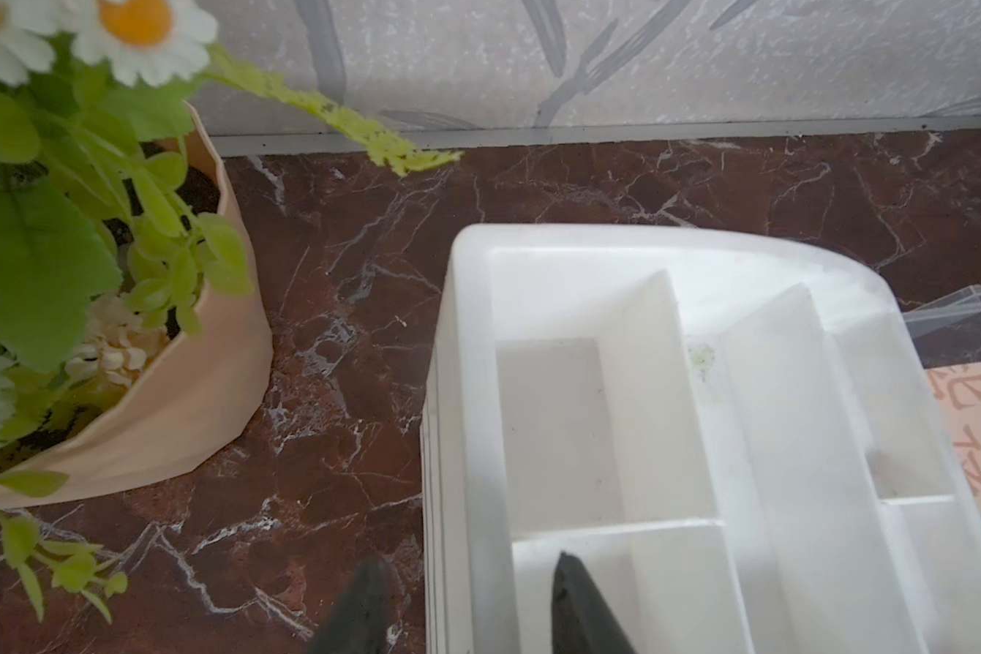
The in-plane displacement between the gripper axis and the potted plant at (10, 249) amounts to 12.1cm left and 4.2cm up.
The axial distance from the jaws to the potted plant at (10, 249) is 5.9cm.
Along the tool axis, the plant pot at (190, 402) sits beyond the tool tip by 12.0cm.
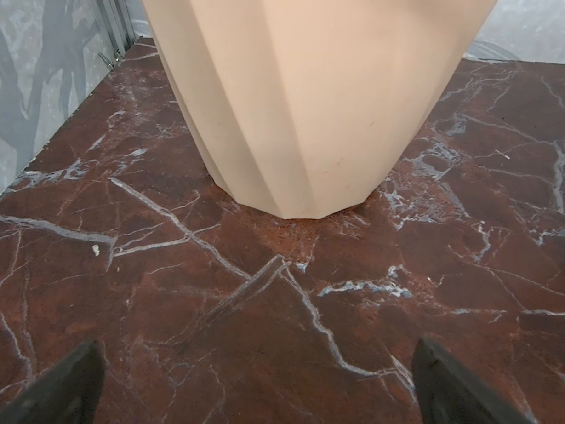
The in-plane displacement between the gripper axis and the flower pot at (317, 12) amounts to 2.0cm right and 8.8cm up.
The axial distance from the jaws to the flower pot at (317, 12) is 5.3cm.
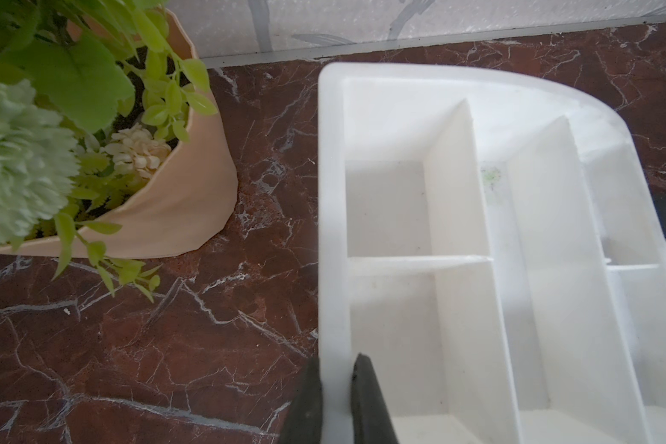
The in-plane displacement between the gripper axis and the potted plant at (115, 97) amounts to 10.0cm left and 7.2cm up.
The axial distance from the jaws to the potted plant at (115, 97) is 7.3cm.
